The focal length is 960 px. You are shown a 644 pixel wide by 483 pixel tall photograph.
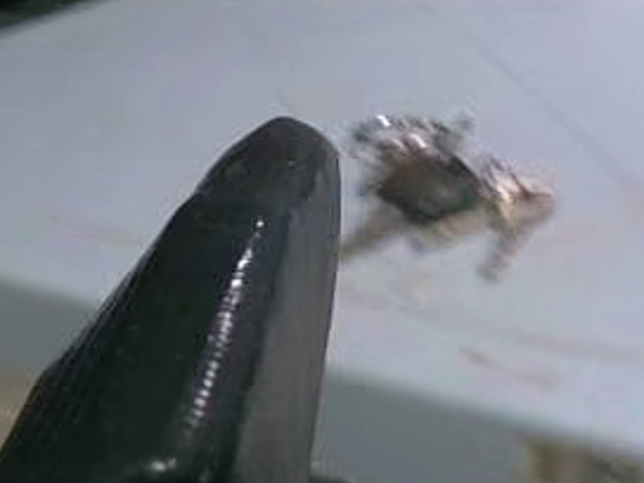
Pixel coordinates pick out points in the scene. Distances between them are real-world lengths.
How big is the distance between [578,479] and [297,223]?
0.18m

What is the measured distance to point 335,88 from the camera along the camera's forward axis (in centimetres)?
45.5

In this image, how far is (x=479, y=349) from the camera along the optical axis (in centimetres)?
26.8

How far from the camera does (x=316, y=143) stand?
0.10 meters

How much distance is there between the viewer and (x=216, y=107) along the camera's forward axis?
437 mm

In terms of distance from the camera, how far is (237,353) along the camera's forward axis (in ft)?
0.21

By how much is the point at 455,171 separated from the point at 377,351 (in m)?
0.10

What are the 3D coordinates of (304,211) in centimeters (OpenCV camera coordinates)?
(-0.1, -0.3, 8.1)

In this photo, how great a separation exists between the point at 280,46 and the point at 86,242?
0.740 ft

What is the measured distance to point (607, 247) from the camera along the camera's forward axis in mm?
310

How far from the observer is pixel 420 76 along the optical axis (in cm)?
46.9

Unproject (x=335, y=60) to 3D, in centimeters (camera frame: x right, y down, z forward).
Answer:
(0.7, -9.5, 49.9)

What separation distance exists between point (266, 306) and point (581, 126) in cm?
35.4

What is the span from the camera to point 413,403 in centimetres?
25.1

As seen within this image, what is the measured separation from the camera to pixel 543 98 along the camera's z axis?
17.13 inches

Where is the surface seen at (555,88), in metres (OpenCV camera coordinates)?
(0.111, -0.072, 0.445)
